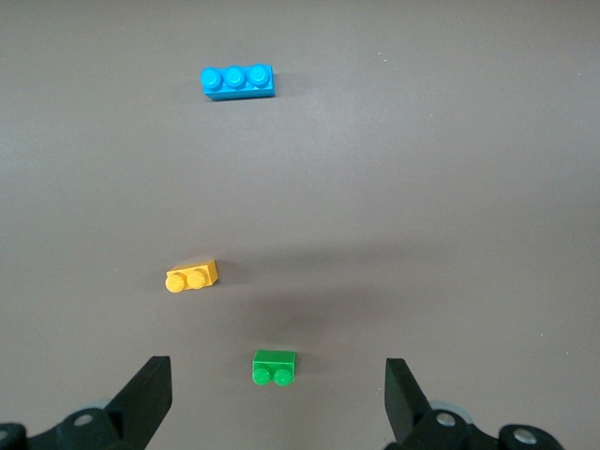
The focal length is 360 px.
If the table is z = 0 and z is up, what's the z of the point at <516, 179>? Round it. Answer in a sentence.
It's 0 cm up.
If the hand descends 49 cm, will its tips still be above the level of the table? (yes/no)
No.
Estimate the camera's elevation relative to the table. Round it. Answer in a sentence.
The camera is at 55 cm.
